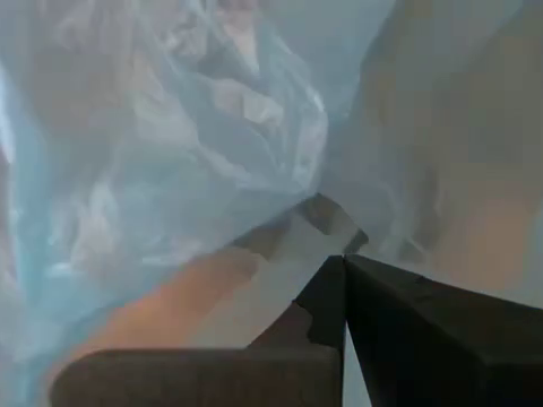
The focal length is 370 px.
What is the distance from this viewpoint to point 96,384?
1.50 inches

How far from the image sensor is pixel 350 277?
9.2cm

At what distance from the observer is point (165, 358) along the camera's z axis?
0.130 ft

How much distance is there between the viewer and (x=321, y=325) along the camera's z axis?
0.215 ft

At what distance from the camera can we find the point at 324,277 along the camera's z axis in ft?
0.286

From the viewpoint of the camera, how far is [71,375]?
1.53 inches

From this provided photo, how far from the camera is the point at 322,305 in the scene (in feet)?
0.239
